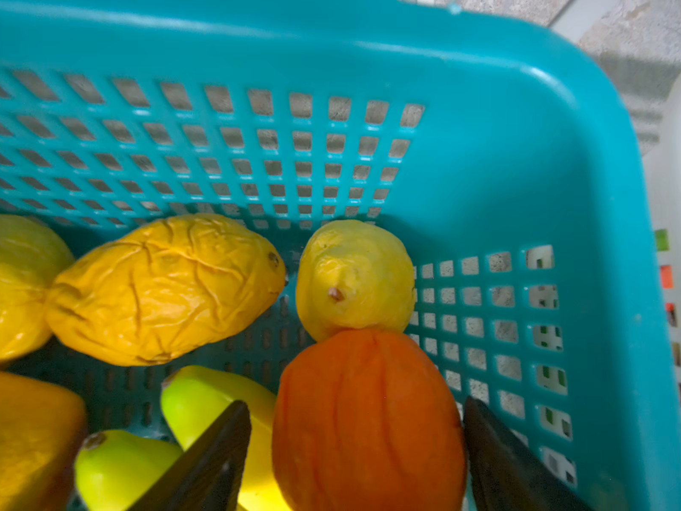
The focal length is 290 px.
What's the range from the camera to the teal basket located at 553,132? Tell me briefly.
From the lens, the teal basket located at 553,132 is about 7.2 cm away.
What's the range from the camera to the orange located at 367,420? Tell me briefly.
From the lens, the orange located at 367,420 is about 7.3 cm away.
What's the range from the camera to the spot at pixel 479,490? Tell me briefly.
From the lens, the spot at pixel 479,490 is about 8.2 cm away.
